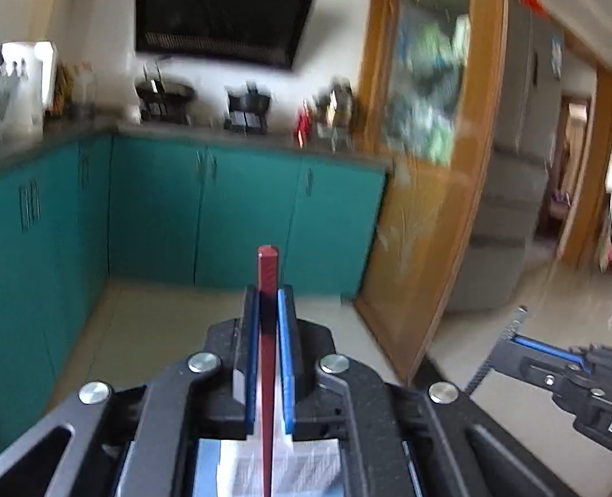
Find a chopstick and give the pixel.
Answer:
(267,358)

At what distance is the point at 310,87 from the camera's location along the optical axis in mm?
1889

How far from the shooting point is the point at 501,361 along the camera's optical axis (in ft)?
0.57

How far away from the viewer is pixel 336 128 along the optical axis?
1.87m

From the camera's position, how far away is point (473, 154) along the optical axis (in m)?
1.09

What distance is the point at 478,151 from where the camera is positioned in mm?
1070

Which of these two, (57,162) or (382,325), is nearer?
(57,162)

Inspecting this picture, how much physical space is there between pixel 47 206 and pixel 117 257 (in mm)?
754

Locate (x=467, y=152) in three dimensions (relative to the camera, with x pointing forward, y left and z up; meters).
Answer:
(1.129, -0.581, 0.321)

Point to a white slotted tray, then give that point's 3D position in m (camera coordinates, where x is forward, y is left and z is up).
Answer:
(295, 475), at (0.337, 0.004, -0.257)

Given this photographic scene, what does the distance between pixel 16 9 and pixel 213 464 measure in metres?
1.74

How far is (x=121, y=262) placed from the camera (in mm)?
1499

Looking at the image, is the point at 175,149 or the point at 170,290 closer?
the point at 175,149

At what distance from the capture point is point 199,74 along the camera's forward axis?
5.520ft

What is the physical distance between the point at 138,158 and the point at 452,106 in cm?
130.6

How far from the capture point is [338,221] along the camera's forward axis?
168.8 cm

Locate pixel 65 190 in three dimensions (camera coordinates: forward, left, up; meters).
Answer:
(0.875, 0.723, 0.157)

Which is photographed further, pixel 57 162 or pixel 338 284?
pixel 338 284

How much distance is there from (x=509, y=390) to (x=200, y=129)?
6.101ft
